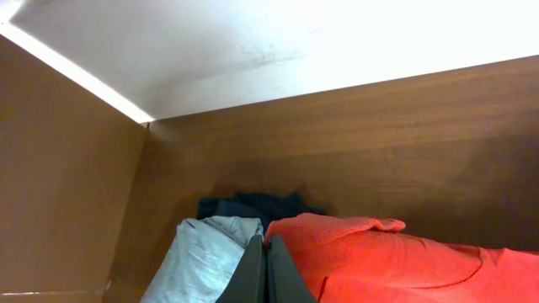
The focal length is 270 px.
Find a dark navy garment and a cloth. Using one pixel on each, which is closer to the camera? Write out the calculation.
Dark navy garment: pixel (261, 205), depth: about 51.9 cm
Cloth: pixel (205, 253), depth: about 44.4 cm
Compare the depths: 44.4 < 51.9
Answer: cloth
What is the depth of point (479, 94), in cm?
48.1
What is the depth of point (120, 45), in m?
0.516
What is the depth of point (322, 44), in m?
0.486
